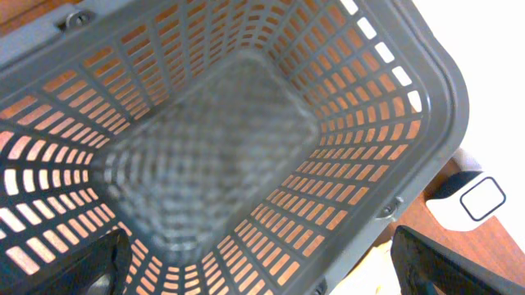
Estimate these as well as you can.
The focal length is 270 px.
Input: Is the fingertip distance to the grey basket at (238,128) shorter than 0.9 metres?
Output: yes
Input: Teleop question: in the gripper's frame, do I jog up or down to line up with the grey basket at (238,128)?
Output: down
